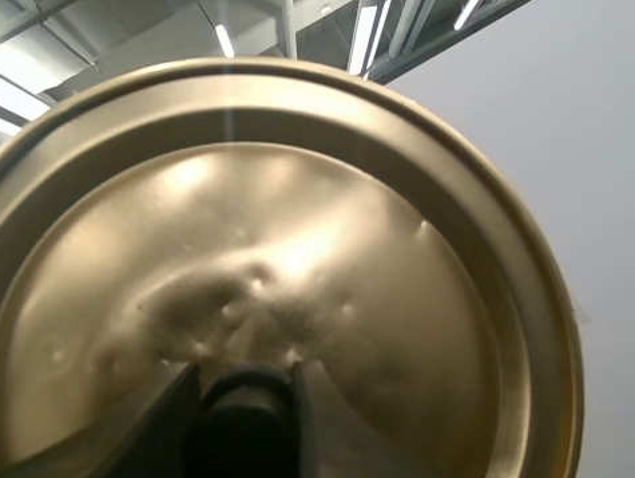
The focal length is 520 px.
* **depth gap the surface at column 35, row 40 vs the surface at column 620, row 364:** 1.39 meters.
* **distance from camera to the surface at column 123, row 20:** 1.99 meters.
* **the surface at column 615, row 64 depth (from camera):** 0.44 meters.
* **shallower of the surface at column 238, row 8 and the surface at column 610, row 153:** The surface at column 610, row 153.
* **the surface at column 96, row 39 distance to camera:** 2.00 meters.
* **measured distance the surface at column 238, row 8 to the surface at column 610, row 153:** 2.21 meters.
